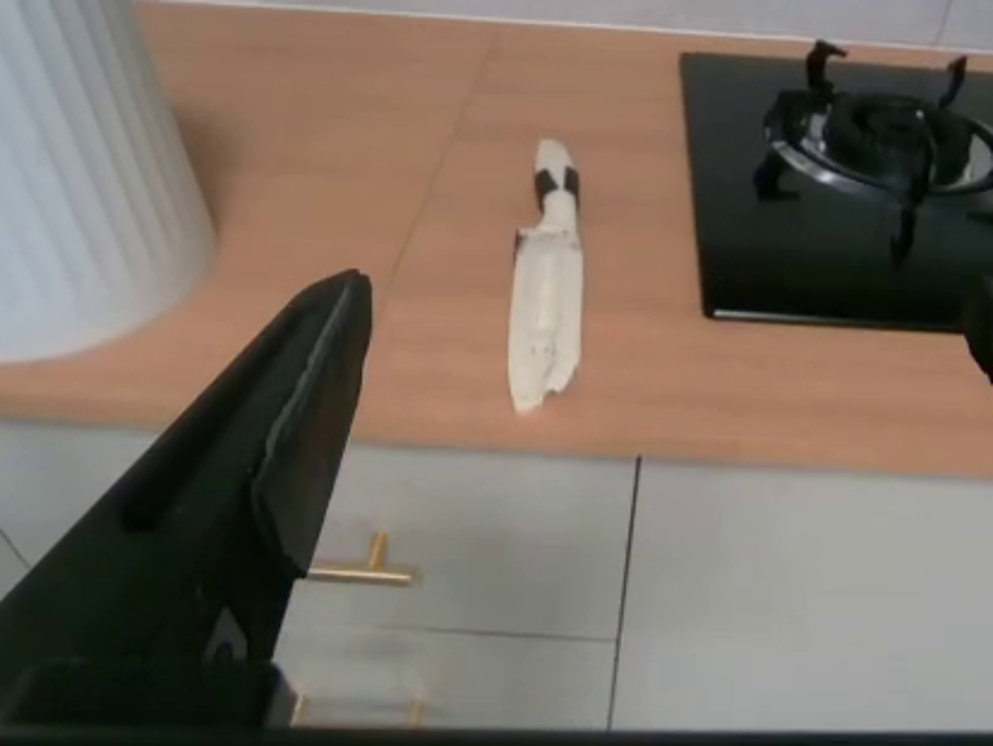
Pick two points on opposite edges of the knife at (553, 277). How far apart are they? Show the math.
Real size: about 4.0 cm
Opposite edges: (514, 277), (581, 277)
Size in pixels = 581 - 514 = 67 px
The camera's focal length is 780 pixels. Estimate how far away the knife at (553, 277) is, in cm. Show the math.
Depth = focal length * real size / size in pixels = 780 * 4.0 / 67 = 46.6 cm
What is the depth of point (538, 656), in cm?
58.1
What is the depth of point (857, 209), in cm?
57.1
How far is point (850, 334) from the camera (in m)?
0.462
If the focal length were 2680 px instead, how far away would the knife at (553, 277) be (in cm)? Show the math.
Depth = focal length * real size / size in pixels = 2680 * 4.0 / 67 = 160.0 cm
